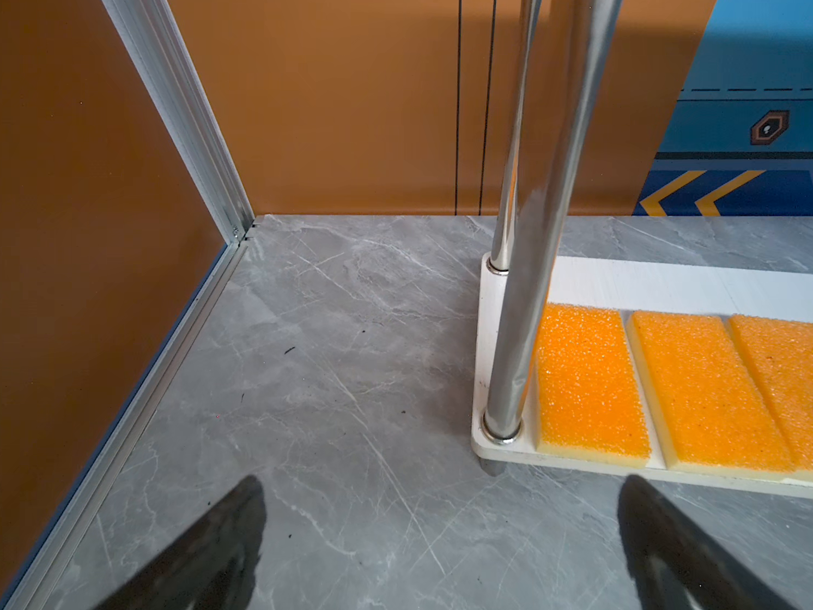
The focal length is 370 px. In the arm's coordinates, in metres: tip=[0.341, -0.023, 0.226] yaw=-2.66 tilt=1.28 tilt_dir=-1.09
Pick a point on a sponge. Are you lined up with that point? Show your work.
Sponge: at (592, 416)
Spot straight below the gripper: below the picture
Offset right in the picture ~ 0.104 m
Offset up in the picture ~ 0.089 m
Picture right, in the arm's axes = (cos(yaw), sin(yaw)) = (cos(-2.66), sin(-2.66)) = (-0.886, -0.463)
Picture up, in the arm's axes = (-sin(yaw), cos(yaw)) = (0.463, -0.886)
Move = offset right * picture right + offset up * picture up = 0.104 * (-0.886, -0.463) + 0.089 * (0.463, -0.886) = (-0.051, -0.127) m
New position = tip + move = (0.341, -0.023) + (-0.051, -0.127) = (0.290, -0.150) m
Length of the move = sqrt((-0.051)**2 + (-0.127)**2) = 0.137 m
Lined up (within 0.02 m)? 0.137 >= 0.02, so no
